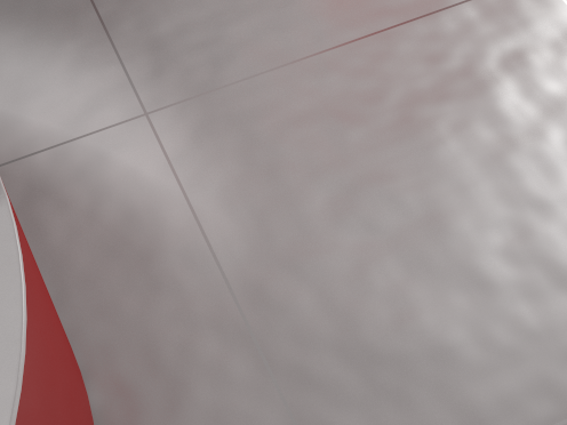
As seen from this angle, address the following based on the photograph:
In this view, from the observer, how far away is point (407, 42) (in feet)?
11.6

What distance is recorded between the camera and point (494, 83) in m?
3.41

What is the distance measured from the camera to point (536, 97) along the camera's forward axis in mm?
3368

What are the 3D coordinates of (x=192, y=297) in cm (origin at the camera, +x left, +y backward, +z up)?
(27, -296, -25)

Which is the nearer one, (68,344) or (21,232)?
(21,232)

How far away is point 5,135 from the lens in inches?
133

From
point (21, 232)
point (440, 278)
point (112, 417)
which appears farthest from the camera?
point (440, 278)

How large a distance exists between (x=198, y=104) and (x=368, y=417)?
126 cm

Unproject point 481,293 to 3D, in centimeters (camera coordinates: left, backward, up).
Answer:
(-55, -293, -23)

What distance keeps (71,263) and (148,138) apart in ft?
1.74

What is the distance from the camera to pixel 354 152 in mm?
3264

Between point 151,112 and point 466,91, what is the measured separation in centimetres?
105

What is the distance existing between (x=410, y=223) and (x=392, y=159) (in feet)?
0.83

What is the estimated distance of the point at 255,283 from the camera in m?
2.98

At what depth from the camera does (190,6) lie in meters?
3.72

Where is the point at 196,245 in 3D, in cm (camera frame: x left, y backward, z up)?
(27, -307, -10)

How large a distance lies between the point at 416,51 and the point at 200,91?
750 mm

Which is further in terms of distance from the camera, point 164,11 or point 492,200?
point 164,11

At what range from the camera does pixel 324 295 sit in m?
2.95

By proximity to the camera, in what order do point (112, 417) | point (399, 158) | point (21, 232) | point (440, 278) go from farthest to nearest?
point (399, 158), point (440, 278), point (112, 417), point (21, 232)

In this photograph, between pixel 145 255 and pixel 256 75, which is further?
pixel 256 75

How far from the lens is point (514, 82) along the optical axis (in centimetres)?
341

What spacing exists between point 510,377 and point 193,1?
1.81 meters
